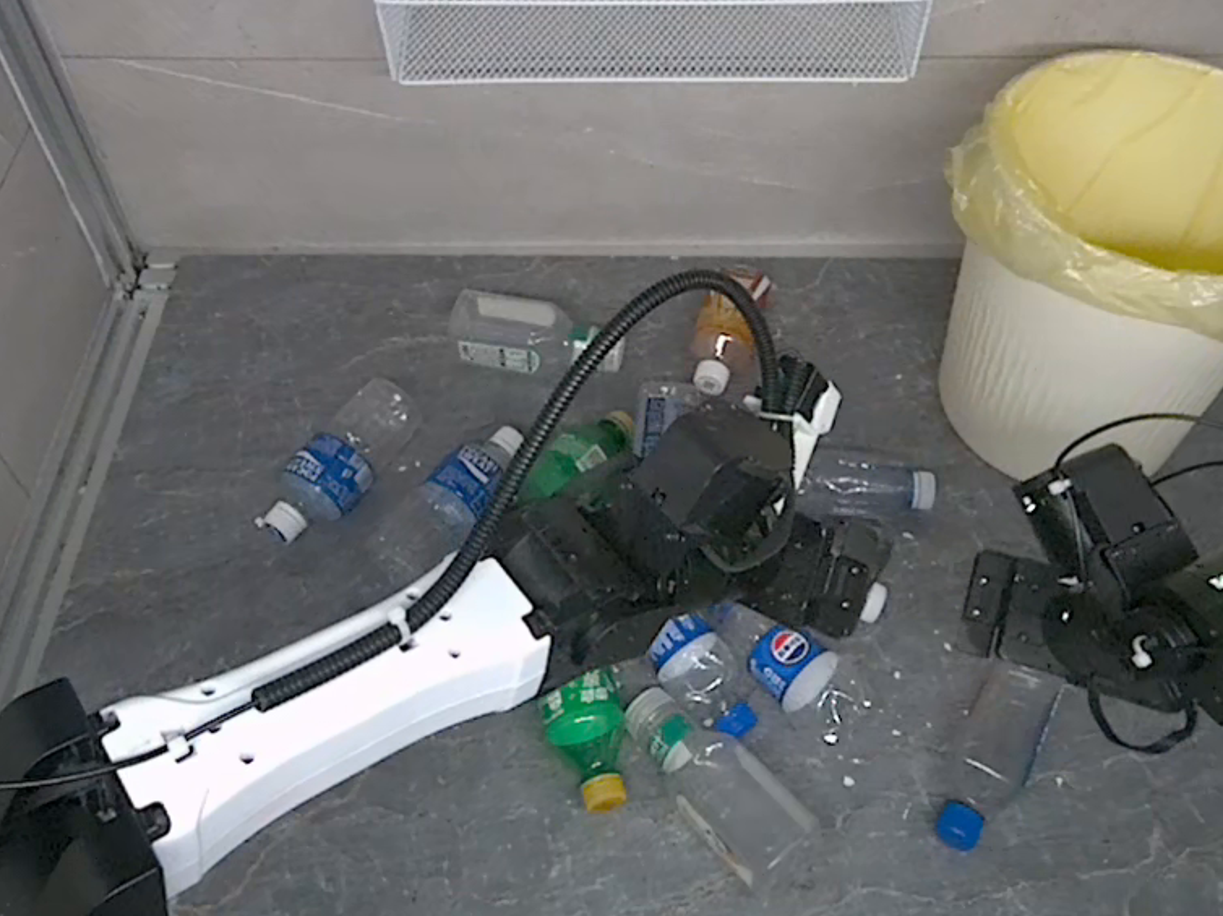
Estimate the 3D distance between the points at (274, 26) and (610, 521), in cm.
67.3
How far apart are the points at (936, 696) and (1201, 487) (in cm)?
33.5
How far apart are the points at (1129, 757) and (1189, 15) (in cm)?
64.0
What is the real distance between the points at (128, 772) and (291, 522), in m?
0.560
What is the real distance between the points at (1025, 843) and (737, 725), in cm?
22.3
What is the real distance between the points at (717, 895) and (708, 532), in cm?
38.1
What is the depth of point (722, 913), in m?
0.825
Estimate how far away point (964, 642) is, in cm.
76.1
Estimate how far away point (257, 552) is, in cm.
101.0
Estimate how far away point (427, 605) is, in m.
0.517
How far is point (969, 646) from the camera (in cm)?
76.1
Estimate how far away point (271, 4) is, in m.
1.042
